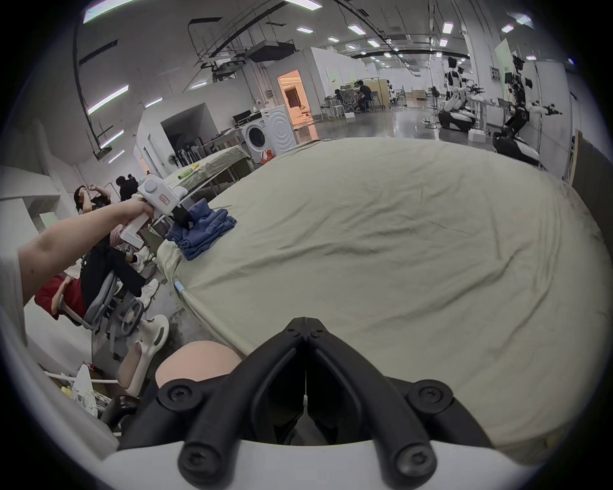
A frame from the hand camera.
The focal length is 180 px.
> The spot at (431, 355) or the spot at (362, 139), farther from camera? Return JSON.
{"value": "spot at (362, 139)"}
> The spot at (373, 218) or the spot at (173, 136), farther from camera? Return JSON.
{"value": "spot at (173, 136)"}
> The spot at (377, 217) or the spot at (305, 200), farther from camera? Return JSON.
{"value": "spot at (305, 200)"}
